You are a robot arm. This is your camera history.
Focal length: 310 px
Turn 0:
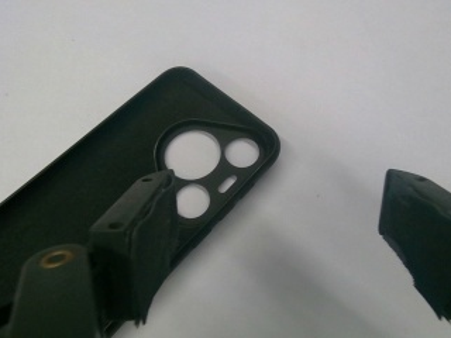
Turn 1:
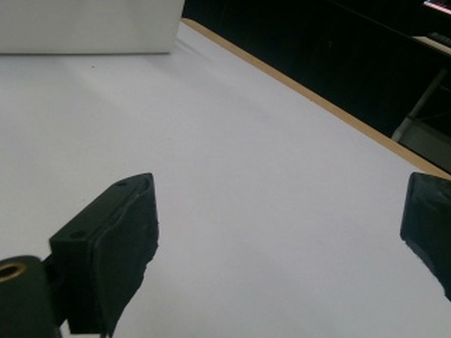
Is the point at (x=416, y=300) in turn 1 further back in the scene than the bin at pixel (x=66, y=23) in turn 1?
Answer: No
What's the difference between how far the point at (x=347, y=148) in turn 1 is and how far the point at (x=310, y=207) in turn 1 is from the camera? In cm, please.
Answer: Approximately 10.8 centimeters
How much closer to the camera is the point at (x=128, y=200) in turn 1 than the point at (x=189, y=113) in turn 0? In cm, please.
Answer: 8.6 centimeters
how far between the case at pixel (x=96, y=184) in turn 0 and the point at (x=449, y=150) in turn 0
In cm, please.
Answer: Approximately 18.0 centimeters
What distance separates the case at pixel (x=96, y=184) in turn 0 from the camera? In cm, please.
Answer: Approximately 15.4 centimeters
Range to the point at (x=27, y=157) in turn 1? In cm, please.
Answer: Approximately 23.0 centimeters
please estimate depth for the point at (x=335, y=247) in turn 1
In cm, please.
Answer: Approximately 23.8 centimeters
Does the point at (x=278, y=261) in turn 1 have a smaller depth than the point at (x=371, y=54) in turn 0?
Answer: No
